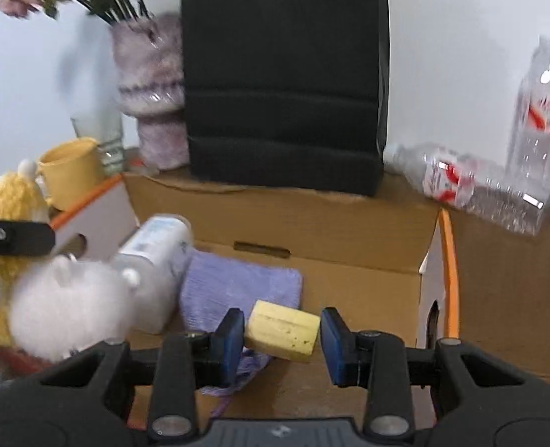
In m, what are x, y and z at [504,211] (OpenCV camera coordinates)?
(0.262, -0.014, 0.366)

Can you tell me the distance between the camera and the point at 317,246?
0.34m

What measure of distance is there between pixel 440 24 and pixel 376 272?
32.8 centimetres

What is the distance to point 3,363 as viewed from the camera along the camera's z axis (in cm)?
24.4

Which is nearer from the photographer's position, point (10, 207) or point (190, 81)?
point (10, 207)

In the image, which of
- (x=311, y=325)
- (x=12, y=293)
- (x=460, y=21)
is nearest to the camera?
(x=311, y=325)

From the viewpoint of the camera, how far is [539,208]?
1.088 ft

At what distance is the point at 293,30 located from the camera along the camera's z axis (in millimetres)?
370

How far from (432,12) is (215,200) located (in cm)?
35.8

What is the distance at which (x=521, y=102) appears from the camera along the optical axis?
37.7 centimetres

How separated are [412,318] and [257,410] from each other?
5.57 inches

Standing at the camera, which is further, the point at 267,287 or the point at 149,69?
the point at 149,69

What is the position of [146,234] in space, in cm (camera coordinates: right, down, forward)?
(-10.2, 0.8, 28.2)

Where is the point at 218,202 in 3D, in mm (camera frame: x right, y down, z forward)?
(-54, -20, 352)

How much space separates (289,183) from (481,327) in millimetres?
284

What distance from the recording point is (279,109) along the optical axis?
42.4cm

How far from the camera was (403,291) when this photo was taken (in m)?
0.30

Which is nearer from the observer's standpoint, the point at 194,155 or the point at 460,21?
the point at 460,21

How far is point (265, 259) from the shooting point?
0.35 meters

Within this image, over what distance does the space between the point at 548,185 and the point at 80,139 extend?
66.8 centimetres

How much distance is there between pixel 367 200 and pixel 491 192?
0.18 m

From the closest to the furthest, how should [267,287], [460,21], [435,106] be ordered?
1. [267,287]
2. [460,21]
3. [435,106]

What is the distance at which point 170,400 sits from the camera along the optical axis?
0.207 feet
